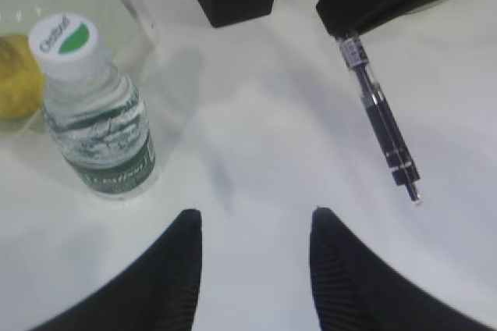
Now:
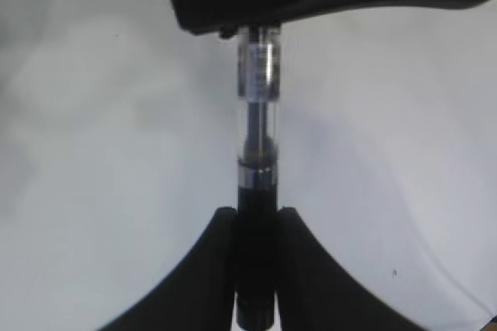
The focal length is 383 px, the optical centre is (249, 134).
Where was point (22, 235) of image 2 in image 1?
[208, 244]
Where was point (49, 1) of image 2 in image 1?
[201, 76]
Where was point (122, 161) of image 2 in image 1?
[271, 183]
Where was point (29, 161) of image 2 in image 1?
[205, 189]
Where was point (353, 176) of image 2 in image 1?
[487, 176]
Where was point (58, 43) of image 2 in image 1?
[211, 103]
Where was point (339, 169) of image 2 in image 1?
[470, 170]
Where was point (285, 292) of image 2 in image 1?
on the gripper
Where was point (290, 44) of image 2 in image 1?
[392, 69]
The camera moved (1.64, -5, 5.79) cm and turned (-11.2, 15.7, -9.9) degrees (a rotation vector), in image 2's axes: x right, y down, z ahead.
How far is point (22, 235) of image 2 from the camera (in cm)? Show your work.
Same point in image 1: (208, 244)
Lens distortion: small
With the camera's turn undone = (208, 244) rotated by (11.2, -15.7, 9.9) degrees = (86, 153)
Shift in y = 153 - 235 = -82 px
Pixels from centre = 153 - 134 = 19 px
Depth = (focal length * move down - pixels from centre * move ahead) / shift = (383 * (-5) - 19 * 5.79) / (-82) = (-1915 - 110.01) / (-82) = -2025.01 / (-82) = 24.7 cm
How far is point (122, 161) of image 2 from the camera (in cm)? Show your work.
Same point in image 1: (271, 183)
Lens distortion: small
With the camera's turn undone = (271, 183) rotated by (11.2, -15.7, 9.9) degrees = (163, 102)
Shift in y = 102 - 161 = -59 px
Pixels from centre = 102 - 134 = -32 px
Depth = (focal length * move down - pixels from centre * move ahead) / shift = (383 * (-5) - (-32) * 5.79) / (-59) = (-1915 - (-185.28)) / (-59) = -1729.72 / (-59) = 29.3 cm
